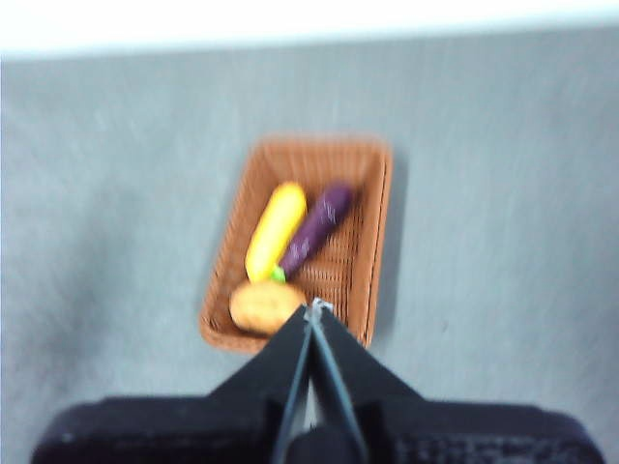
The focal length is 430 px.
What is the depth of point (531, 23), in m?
0.73
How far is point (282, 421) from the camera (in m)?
0.07
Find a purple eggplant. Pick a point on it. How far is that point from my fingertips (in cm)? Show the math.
Where the fingertips would meet: at (320, 335), depth ~ 12.3 cm
Purple eggplant: at (317, 227), depth ~ 53.4 cm
Ahead = object depth - fingertip depth = 53.4 - 12.3 = 41.1 cm
Right of the fingertips ~ 0.0 cm
Down from the fingertips ~ -3.3 cm
Straight-line distance = sqrt(ahead**2 + right**2 + down**2) = sqrt(41.1**2 + 0.0**2 + (-3.3)**2) = 41.2 cm
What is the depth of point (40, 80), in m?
0.85
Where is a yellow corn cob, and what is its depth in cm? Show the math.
Pixel: (275, 229)
Edges: (257, 224), (290, 240)
Size in pixels = sqrt((290 - 257)**2 + (240 - 224)**2) = 37 px
True size ~ 4.8 cm
Depth = focal length * true size / size in pixels = 430 * 4.8 / 37 = 55.8 cm
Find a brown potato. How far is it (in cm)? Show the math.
Pixel: (263, 305)
Edges: (238, 327), (283, 283)
Size in pixels = sqrt((283 - 238)**2 + (327 - 283)**2) = 63 px
True size ~ 7.1 cm
Depth = focal length * true size / size in pixels = 430 * 7.1 / 63 = 48.5 cm
